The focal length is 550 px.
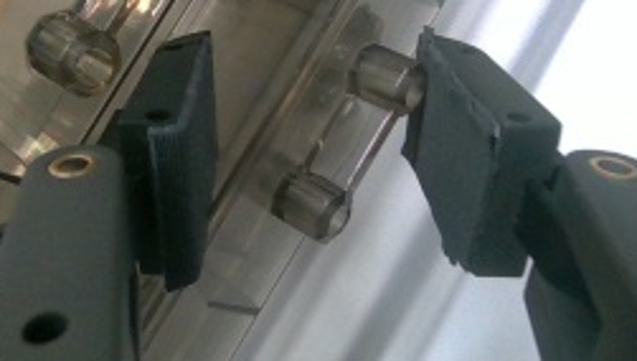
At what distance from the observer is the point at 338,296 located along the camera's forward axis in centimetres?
14.4

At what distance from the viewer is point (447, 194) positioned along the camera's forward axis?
0.096 metres

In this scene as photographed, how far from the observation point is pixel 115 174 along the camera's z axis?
7.2 cm

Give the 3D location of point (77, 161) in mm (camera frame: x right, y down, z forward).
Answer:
(-34, -3, 75)

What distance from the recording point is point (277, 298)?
0.492ft

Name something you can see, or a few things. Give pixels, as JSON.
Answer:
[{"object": "clear cylindrical latch handle", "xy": [341, 138]}]

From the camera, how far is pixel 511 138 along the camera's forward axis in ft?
0.259

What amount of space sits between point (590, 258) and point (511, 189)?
0.058 feet

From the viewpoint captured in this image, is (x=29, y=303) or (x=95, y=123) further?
(x=95, y=123)

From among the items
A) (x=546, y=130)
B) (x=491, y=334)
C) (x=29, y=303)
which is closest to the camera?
(x=29, y=303)

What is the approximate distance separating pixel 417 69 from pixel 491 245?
0.036 meters

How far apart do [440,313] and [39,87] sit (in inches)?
3.89

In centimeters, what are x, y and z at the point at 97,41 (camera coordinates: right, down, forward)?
(-3.3, -2.1, 7.8)

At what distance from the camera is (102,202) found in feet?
0.222

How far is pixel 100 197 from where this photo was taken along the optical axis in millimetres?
68

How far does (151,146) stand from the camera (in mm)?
75

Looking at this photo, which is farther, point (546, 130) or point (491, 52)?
point (491, 52)

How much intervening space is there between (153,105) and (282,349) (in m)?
0.087
